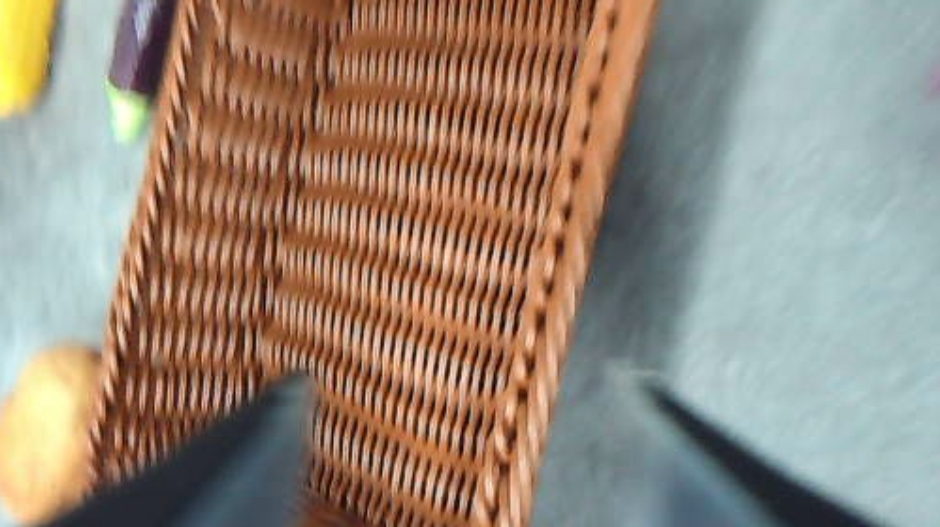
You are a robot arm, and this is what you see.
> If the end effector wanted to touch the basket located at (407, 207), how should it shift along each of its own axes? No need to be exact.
Left: 3 centimeters; down: 4 centimeters; forward: 19 centimeters.
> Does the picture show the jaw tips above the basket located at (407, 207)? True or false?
False.
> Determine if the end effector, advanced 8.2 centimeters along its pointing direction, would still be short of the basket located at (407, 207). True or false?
True.
